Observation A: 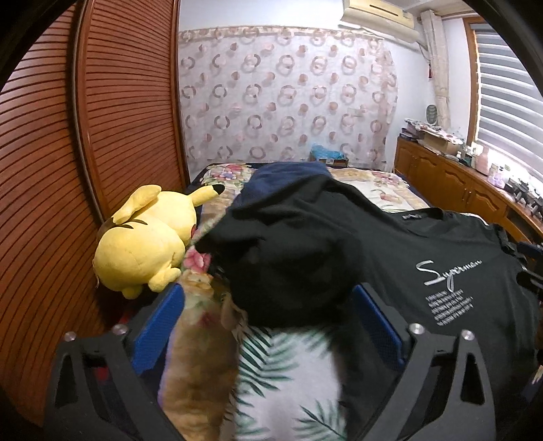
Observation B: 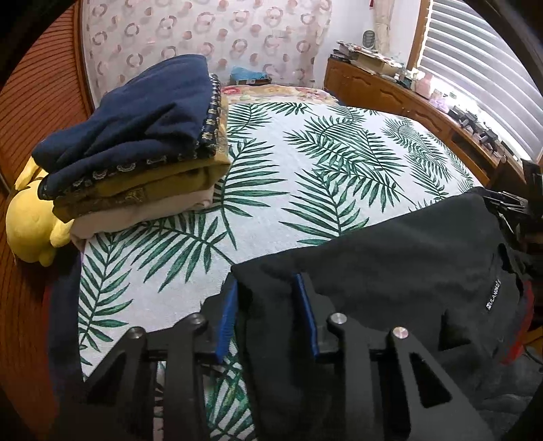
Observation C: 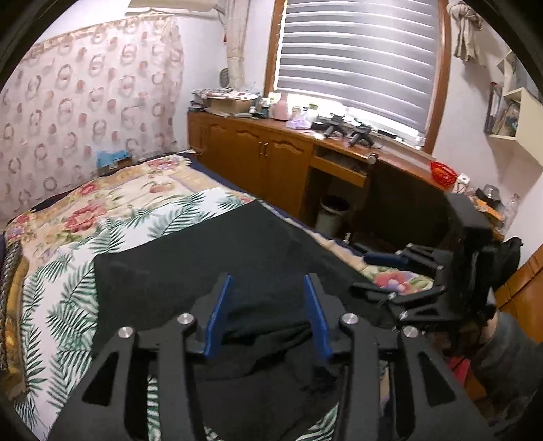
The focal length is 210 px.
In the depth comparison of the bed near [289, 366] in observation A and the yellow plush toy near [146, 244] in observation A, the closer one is the bed.
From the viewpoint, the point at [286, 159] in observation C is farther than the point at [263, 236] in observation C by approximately 102.8 centimeters.
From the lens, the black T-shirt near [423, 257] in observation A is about 27.6 centimeters away.
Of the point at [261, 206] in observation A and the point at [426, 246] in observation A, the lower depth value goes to the point at [261, 206] in observation A.
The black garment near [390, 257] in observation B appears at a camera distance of 13.7 centimeters.
